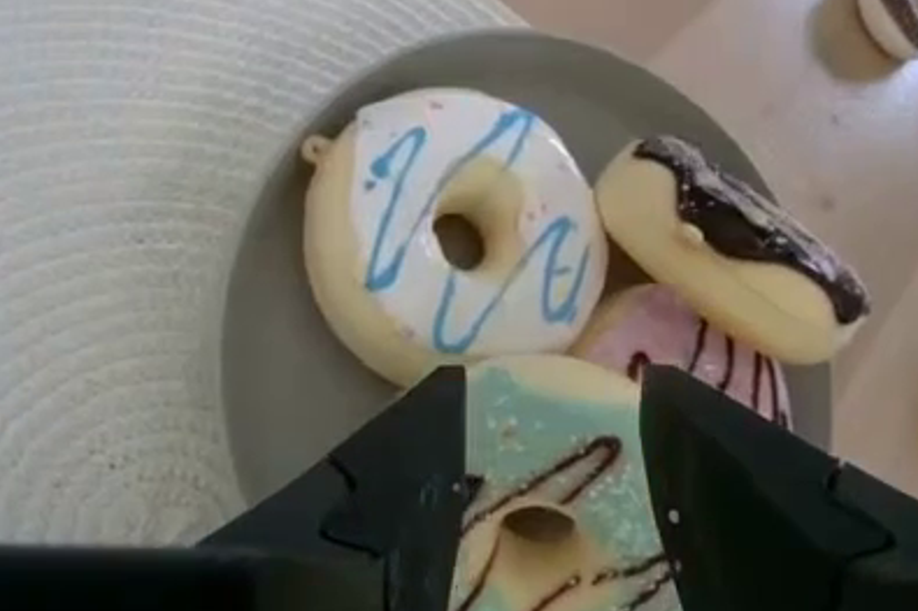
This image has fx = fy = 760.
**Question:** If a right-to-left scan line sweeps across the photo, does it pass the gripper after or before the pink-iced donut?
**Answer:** after

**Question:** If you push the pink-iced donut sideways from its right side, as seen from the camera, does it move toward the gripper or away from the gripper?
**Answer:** toward the gripper

